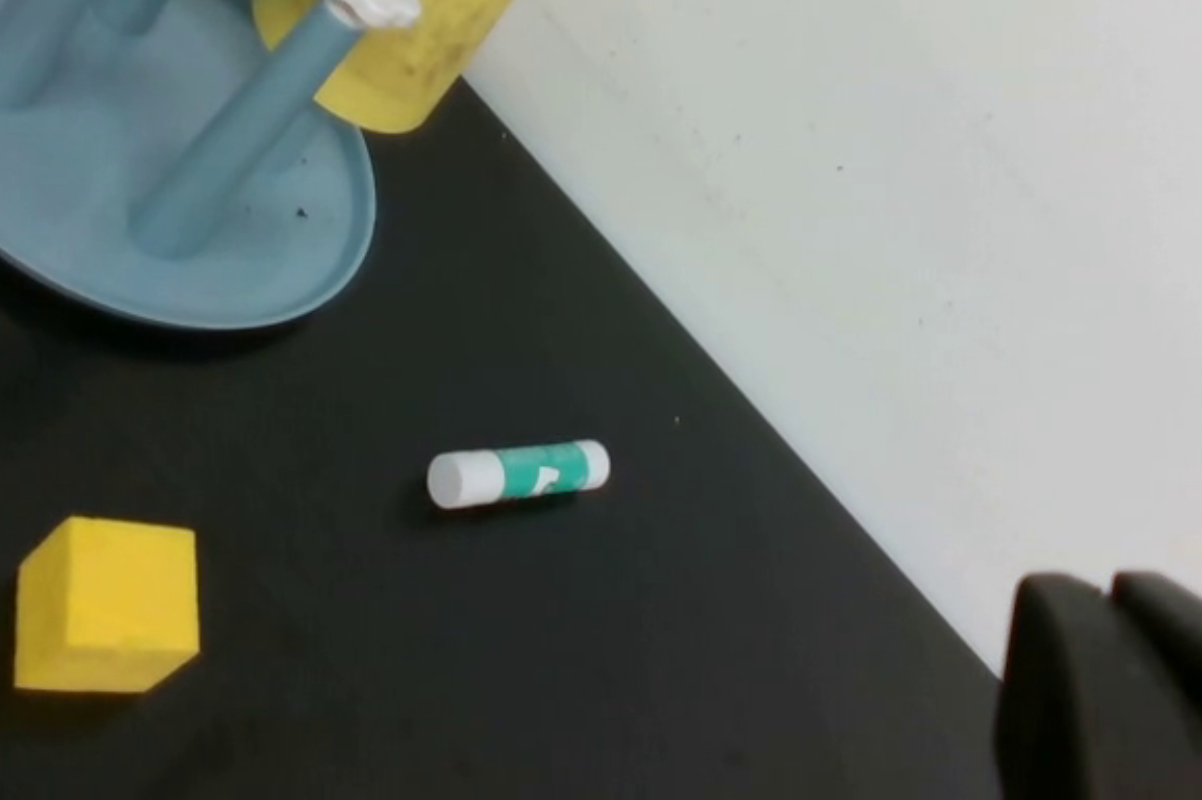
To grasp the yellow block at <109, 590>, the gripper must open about 0.045 metres.
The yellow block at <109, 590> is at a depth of 0.311 metres.
